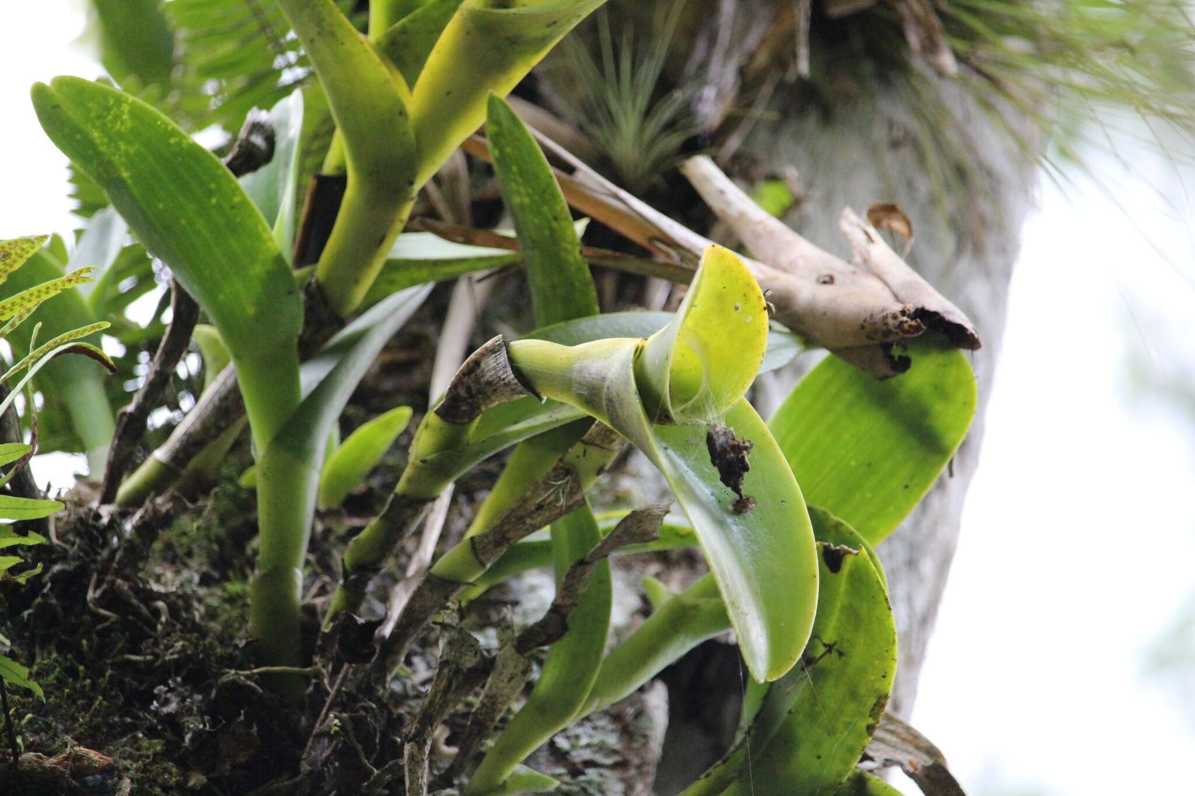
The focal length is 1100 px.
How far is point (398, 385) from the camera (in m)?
0.51
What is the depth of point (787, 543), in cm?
22.1
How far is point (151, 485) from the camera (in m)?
0.37
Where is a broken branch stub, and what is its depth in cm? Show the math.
Location: (834, 279)
Edge pixels: (681, 172), (973, 349)
Size in the image = sqrt((973 - 681)^2 + (349 - 172)^2) = 341 px
Physical size: about 10.1 cm
Distance from the camera = focal length * physical size / size in the image = 1100 * 10.1 / 341 = 32.6 cm
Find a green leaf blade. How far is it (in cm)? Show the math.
Location: (540, 221)
Edge pixels: (495, 94), (574, 316)
Size in the image = sqrt((574 - 495)^2 + (316 - 94)^2) = 236 px
Physical size: about 6.7 cm
Distance from the camera = focal length * physical size / size in the image = 1100 * 6.7 / 236 = 31.2 cm
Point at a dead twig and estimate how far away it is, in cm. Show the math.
Location: (150, 389)
Edge pixels: (102, 504), (190, 296)
Size in the image = sqrt((190 - 102)^2 + (504 - 296)^2) = 226 px
Physical size: about 7.1 cm
Distance from the camera = focal length * physical size / size in the image = 1100 * 7.1 / 226 = 34.6 cm
